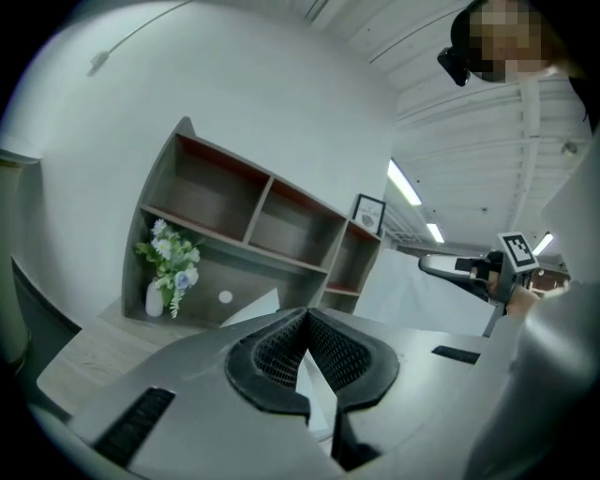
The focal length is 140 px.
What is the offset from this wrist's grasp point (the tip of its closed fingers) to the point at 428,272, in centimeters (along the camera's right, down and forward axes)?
(18.0, -0.4, 5.7)

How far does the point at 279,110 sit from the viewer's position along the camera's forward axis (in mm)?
469

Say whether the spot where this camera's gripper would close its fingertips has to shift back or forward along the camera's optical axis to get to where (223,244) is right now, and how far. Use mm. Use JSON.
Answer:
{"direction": "forward", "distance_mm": 329}

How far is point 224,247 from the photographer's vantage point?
0.44m

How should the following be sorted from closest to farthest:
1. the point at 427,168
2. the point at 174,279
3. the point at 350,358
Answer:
the point at 350,358 < the point at 174,279 < the point at 427,168

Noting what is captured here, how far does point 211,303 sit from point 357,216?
2.437ft

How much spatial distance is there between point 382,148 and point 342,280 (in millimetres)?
893

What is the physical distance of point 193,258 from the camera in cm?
35.5

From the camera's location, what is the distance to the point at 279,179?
0.39 metres

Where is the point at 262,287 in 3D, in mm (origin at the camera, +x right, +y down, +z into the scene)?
(-161, 190, 530)

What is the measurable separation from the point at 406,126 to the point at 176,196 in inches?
93.32

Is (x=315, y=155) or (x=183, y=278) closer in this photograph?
(x=183, y=278)

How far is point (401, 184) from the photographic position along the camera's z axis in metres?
1.79

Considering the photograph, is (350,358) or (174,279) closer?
(350,358)

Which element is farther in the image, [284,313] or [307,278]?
[307,278]

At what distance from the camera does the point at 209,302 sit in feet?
1.45

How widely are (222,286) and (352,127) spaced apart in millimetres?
997

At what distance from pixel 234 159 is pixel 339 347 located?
17.24 inches

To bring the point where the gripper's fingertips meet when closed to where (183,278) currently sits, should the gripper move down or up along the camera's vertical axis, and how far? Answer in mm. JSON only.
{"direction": "down", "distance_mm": 38}

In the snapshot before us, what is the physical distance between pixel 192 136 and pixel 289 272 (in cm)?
56.1

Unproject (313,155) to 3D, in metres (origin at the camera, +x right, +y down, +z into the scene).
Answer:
(0.047, -0.368, 0.563)

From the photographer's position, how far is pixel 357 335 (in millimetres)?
63

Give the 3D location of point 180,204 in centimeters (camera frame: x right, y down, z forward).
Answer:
(-40.0, -11.3, 37.1)

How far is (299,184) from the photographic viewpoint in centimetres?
55.2

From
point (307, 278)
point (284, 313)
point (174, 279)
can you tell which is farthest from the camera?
point (307, 278)

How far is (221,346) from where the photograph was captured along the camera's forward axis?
0.05 m

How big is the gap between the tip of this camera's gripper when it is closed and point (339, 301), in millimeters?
682
